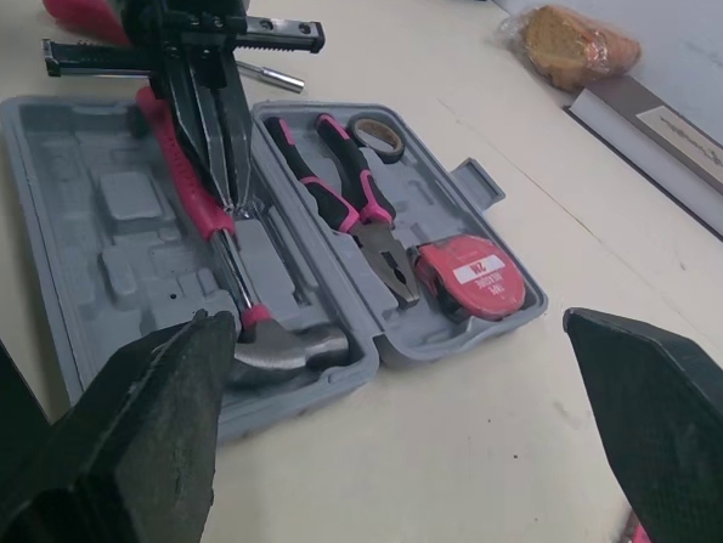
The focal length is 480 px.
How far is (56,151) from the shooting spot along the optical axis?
0.24 m

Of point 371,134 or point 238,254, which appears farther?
point 371,134

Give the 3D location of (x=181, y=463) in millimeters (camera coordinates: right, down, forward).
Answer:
(-26, 28, 69)

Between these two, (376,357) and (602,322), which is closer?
(602,322)

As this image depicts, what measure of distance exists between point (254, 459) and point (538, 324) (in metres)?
0.20

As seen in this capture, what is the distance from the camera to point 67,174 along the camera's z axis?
22.9 centimetres

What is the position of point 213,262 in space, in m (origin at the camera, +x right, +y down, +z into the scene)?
(-0.070, -0.004, 0.224)

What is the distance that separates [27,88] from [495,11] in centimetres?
67.8

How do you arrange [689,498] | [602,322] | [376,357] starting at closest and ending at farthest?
[689,498] < [602,322] < [376,357]

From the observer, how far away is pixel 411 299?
25.0cm

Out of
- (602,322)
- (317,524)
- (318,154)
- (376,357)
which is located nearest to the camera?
(602,322)

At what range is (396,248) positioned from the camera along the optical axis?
0.27 meters

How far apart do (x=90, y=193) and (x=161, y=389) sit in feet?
0.66

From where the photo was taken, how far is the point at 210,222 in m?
0.22

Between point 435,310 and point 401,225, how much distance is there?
6.0 cm

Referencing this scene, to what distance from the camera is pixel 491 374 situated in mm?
260

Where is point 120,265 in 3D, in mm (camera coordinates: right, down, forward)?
(-103, -3, 204)

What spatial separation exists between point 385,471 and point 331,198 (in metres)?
0.15

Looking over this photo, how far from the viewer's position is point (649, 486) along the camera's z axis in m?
0.07

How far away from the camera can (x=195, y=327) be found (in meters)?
0.08

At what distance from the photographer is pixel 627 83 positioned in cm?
62.2

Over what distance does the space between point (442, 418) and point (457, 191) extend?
16.1 centimetres

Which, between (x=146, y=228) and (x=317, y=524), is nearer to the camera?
(x=317, y=524)
